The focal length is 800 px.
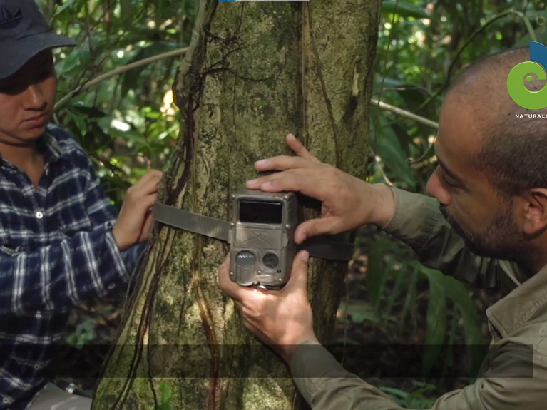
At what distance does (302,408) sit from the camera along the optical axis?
6.68 feet

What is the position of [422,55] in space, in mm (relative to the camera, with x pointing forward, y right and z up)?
(5698, 1064, 1069)

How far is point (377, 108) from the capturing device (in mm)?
3007

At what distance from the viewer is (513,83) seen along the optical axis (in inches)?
68.8

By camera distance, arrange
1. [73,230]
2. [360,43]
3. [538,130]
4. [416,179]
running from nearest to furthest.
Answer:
[538,130] → [360,43] → [73,230] → [416,179]

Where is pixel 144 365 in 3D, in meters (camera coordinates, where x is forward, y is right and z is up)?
(2.00, -0.33, -0.40)

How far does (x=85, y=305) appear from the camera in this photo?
4654 mm

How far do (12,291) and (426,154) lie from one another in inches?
81.0

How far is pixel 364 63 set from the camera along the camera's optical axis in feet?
6.54

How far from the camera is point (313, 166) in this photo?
6.10 ft

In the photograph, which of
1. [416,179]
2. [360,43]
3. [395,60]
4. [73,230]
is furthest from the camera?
[416,179]

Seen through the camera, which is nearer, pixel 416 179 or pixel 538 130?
pixel 538 130

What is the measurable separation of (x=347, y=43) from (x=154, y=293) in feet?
2.58

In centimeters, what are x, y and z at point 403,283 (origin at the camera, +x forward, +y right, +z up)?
(371, 60, -36)

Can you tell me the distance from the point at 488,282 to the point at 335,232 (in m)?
0.70

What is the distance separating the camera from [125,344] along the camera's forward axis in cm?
204

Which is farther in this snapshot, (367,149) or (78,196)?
(78,196)

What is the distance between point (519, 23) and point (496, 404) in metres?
3.32

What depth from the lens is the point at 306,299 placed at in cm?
186

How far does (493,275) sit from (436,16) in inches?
95.0

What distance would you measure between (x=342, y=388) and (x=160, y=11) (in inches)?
73.7

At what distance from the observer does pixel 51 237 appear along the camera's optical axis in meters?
2.43
